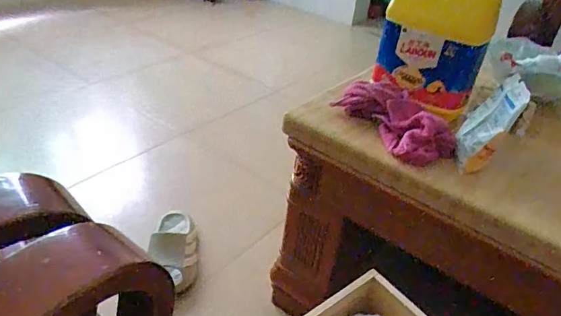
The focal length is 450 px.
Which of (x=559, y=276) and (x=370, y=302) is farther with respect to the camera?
(x=559, y=276)

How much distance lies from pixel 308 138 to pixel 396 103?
0.20 metres

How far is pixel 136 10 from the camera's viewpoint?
238.2 centimetres

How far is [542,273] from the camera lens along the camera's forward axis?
0.73 m

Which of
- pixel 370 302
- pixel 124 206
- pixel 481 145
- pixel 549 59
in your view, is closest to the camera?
pixel 370 302

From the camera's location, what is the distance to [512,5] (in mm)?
1090

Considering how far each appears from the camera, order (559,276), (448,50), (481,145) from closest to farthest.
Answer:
(559,276) → (481,145) → (448,50)

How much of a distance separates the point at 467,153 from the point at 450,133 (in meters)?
0.05

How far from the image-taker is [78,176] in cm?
223.5

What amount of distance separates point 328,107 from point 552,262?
497 millimetres

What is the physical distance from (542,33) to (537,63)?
0.313 ft

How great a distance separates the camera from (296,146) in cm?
99.4

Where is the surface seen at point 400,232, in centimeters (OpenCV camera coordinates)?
(22.9, 14.2, 86.2)

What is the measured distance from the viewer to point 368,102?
2.993 ft

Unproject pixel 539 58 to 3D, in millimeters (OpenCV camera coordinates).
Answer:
(636, -245, 1102)

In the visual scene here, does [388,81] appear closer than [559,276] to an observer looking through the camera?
No

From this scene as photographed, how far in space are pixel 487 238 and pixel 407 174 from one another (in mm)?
170

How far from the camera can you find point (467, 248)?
0.79 meters

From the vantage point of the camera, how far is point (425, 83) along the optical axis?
0.91 metres

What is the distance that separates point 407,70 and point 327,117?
0.615ft

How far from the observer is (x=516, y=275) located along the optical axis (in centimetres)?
75.3

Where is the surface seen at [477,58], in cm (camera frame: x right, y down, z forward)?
(38.6, -19.5, 88.2)

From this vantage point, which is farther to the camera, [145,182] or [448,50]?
[145,182]
